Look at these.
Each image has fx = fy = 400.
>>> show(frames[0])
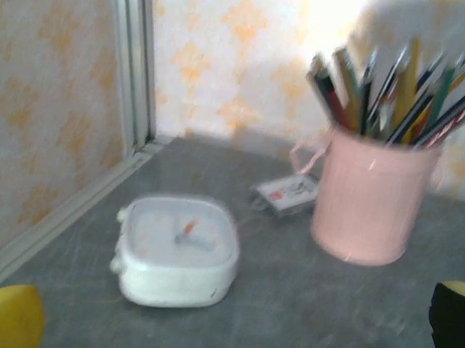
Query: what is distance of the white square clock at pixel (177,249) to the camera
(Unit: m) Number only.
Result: 0.301
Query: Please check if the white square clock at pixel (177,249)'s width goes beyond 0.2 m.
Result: no
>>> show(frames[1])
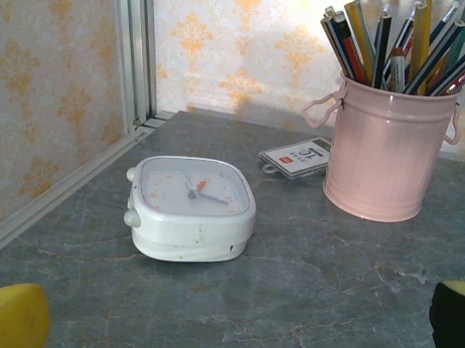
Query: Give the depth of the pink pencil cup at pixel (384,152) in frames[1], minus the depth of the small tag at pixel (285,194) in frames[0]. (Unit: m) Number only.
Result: -0.108
